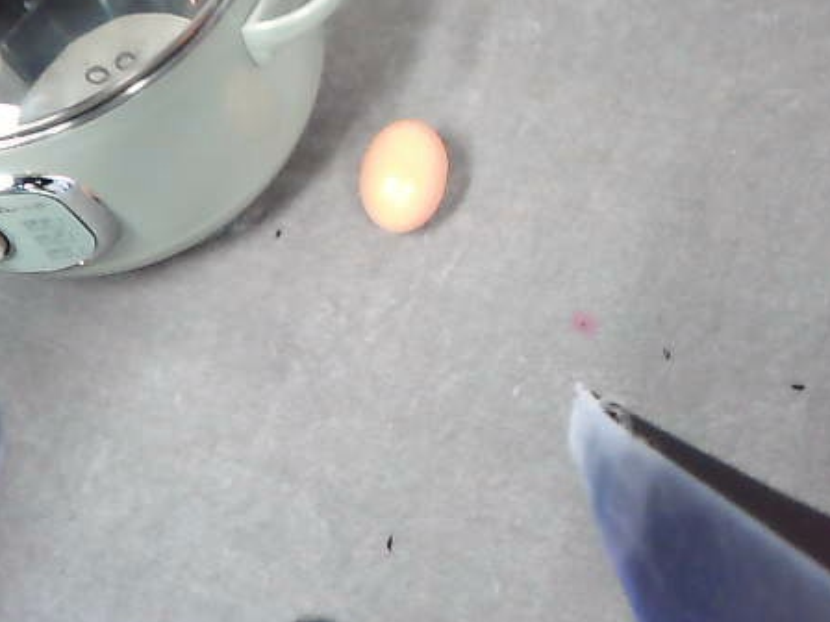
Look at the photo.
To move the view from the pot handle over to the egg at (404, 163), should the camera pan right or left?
Right.

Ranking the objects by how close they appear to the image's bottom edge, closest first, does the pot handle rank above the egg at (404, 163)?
No.

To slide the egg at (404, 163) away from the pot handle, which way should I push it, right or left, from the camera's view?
Right.

